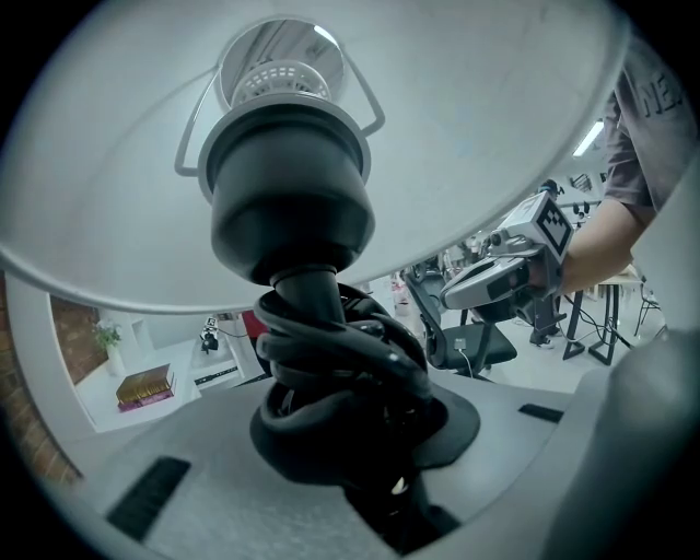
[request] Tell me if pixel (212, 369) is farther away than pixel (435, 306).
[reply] Nope.
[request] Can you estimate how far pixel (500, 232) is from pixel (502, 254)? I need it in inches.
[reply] Approx. 1.1 inches.
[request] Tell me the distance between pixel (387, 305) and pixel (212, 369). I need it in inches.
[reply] Approx. 106.5 inches.
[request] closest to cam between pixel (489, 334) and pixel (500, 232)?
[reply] Pixel (500, 232).
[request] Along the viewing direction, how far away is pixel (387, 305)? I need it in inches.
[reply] Approx. 118.0 inches.
